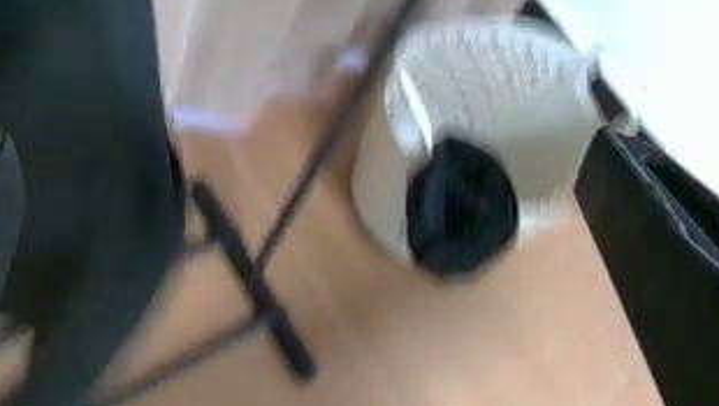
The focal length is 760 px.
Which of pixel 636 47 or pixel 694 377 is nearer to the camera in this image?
pixel 694 377

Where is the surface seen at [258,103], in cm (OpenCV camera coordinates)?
(-20.6, -19.9, 149.4)

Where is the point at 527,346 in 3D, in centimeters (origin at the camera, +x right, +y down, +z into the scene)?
(30.8, 27.1, 148.3)

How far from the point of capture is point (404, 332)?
1.415 meters

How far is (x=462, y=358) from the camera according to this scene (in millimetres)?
1425

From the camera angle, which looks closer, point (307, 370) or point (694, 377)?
point (694, 377)

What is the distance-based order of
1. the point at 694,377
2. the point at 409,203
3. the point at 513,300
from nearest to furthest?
the point at 694,377 < the point at 409,203 < the point at 513,300

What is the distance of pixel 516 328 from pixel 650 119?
583 mm

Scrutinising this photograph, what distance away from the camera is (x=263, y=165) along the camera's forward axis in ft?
4.928

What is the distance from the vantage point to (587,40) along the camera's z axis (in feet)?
5.862

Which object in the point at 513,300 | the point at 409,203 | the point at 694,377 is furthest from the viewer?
the point at 513,300

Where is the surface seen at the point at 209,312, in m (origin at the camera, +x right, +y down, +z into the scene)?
(-0.267, 0.193, 1.312)

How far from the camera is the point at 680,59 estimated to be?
5.378 feet

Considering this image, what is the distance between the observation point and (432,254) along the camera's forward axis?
123.7 cm

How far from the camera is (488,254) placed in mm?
1204

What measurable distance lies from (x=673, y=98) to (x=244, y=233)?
0.949m

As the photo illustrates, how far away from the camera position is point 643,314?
7.75 inches

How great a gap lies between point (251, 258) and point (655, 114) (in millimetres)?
946

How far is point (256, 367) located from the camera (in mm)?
1290

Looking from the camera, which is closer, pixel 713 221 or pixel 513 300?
pixel 713 221

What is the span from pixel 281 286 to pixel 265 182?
0.733 ft

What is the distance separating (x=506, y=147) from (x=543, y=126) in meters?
0.098

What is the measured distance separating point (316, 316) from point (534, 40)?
25.15 inches
